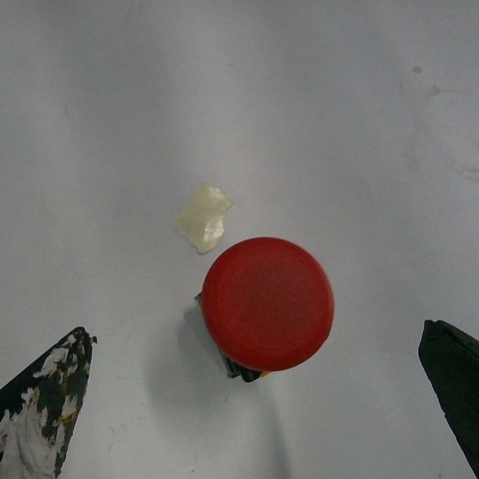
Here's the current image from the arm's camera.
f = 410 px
more remote of the pale yellowish scrap at (204,218) and the button at (267,303):
the pale yellowish scrap
camera range to the white table at (46,150):
19.4 cm
the pale yellowish scrap at (204,218) width across:
2.2 cm
the button at (267,303) width:
3.6 cm
